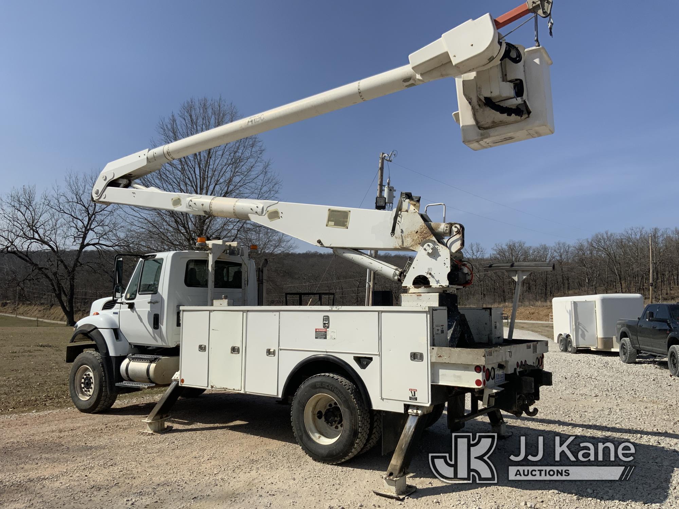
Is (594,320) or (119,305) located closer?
(119,305)

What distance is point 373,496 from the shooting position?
4.70 metres

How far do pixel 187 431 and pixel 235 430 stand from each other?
28.7 inches

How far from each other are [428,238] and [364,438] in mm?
2412

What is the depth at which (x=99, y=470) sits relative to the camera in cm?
543

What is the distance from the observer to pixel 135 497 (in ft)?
15.3

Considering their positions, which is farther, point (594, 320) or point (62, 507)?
point (594, 320)

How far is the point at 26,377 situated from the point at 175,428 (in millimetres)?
6796

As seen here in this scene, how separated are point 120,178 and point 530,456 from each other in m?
8.68

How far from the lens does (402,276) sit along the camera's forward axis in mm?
5906

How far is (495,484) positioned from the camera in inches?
197

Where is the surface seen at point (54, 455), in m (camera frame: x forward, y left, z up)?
(5.96, 3.62, -2.55)

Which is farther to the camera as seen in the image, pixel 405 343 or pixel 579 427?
pixel 579 427

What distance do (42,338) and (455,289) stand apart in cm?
2360

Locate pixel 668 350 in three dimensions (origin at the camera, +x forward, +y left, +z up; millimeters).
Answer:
(12711, -8906, -2602)

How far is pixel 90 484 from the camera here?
5.01 metres

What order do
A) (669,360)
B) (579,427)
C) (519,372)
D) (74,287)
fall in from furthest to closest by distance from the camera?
(74,287) > (669,360) > (579,427) > (519,372)

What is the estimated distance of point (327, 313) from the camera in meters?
5.71

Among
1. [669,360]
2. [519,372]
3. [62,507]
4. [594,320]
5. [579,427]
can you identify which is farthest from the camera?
[594,320]

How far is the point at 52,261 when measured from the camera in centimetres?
3766

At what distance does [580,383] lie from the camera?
11477mm

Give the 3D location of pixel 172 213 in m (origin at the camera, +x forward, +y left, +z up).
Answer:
(22.59, 8.03, 1.98)

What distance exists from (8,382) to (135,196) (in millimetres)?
6127
